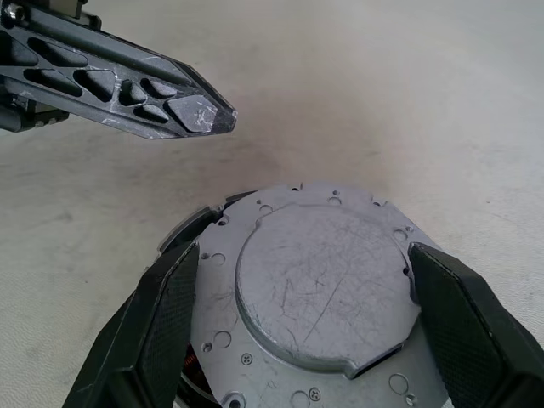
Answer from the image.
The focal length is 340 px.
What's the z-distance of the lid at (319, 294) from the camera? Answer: Close to 9.0 cm.
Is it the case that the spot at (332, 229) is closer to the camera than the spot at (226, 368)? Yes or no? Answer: no
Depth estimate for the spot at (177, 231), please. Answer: Roughly 11.5 cm.
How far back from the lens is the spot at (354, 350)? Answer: Roughly 8.0 cm.
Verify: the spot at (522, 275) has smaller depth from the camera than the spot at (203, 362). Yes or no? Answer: no
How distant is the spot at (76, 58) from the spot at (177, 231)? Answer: They're about 6.2 cm apart.
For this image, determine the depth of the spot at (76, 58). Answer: The camera is 10.2 cm from the spot at (76, 58).
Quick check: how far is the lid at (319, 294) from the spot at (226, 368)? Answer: It comes to 3.0 cm.
